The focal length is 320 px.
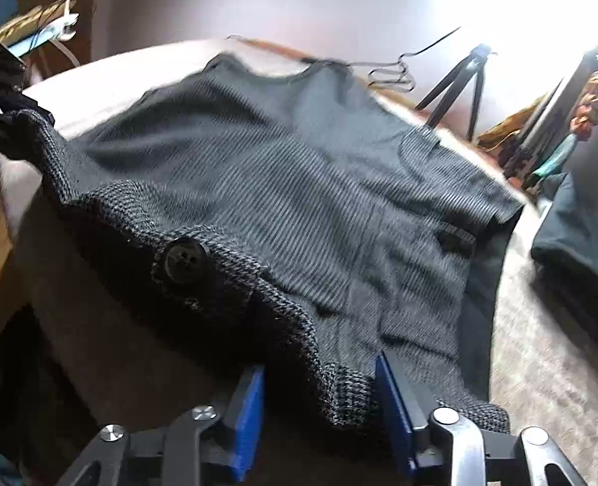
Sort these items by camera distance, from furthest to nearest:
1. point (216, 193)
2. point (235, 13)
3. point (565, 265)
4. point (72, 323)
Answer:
point (235, 13) > point (565, 265) > point (216, 193) > point (72, 323)

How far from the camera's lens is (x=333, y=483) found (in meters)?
0.119

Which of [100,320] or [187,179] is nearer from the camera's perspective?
[100,320]

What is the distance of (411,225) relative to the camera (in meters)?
0.234

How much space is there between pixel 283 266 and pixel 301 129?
156mm

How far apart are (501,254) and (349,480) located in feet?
0.846

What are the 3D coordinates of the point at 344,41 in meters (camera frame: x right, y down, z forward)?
(0.086, -0.426, 0.559)

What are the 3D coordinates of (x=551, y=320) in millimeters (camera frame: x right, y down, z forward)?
(255, 73, 237)

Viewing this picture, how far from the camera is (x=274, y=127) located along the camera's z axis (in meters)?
0.266

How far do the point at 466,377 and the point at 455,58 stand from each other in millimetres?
512

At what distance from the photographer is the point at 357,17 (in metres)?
0.508

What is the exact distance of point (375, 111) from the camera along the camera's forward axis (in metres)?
0.394

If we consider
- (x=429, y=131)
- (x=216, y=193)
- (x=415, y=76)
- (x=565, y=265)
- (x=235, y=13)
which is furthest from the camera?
(x=235, y=13)

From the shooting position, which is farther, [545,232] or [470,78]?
[470,78]

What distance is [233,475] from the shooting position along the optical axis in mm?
59

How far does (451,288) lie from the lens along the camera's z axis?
0.664 feet

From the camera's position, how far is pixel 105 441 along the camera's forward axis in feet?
0.187

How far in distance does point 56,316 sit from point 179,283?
10.2 cm

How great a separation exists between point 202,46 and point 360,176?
0.516m

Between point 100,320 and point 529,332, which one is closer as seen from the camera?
point 100,320

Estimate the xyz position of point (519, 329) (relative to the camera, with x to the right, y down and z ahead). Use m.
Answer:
(0.191, 0.072, 0.217)

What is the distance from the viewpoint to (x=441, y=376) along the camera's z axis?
0.157 m

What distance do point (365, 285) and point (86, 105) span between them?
38.0cm
